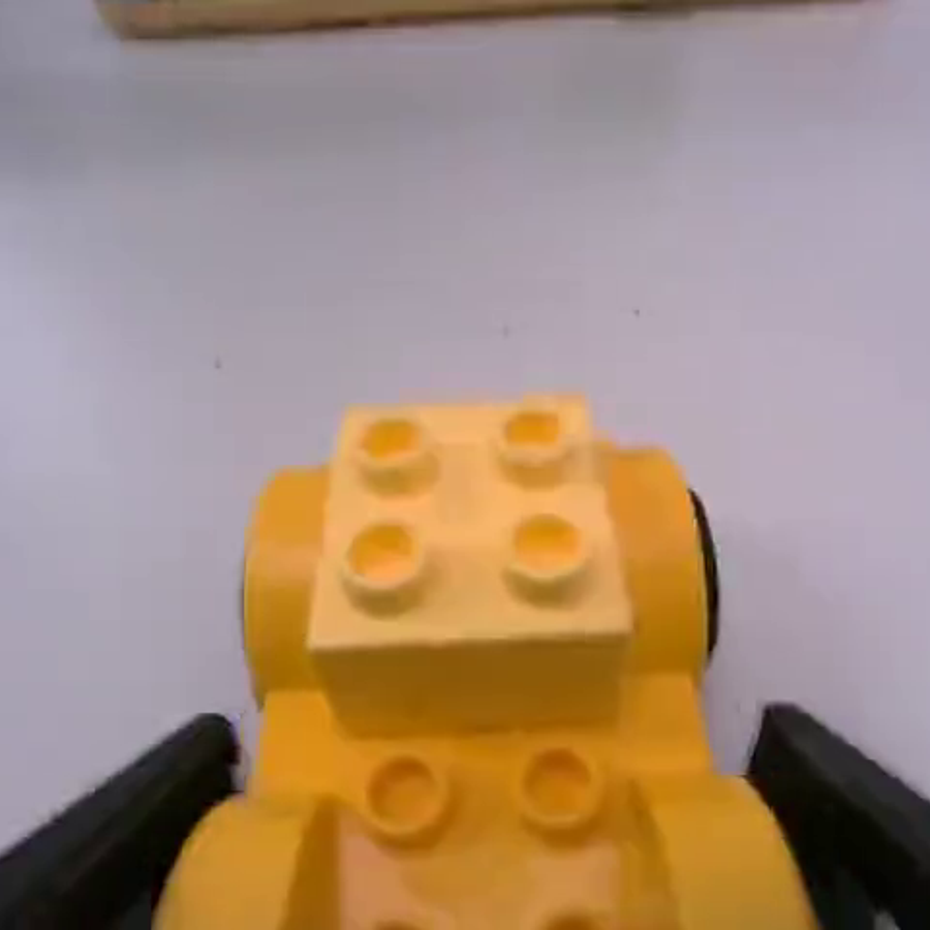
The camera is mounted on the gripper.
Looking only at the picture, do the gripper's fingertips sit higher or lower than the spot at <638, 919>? higher
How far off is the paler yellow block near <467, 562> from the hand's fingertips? 31 millimeters
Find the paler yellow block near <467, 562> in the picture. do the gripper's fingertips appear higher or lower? lower
